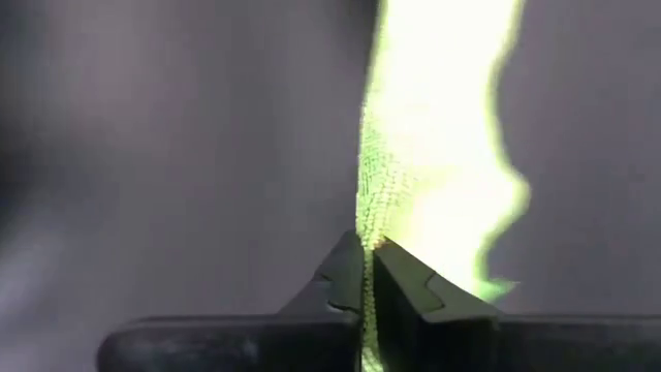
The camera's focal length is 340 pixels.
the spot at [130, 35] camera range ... 29.1 cm
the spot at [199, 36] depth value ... 28.2 cm
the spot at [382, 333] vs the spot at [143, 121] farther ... the spot at [143, 121]
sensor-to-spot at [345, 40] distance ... 26.5 cm
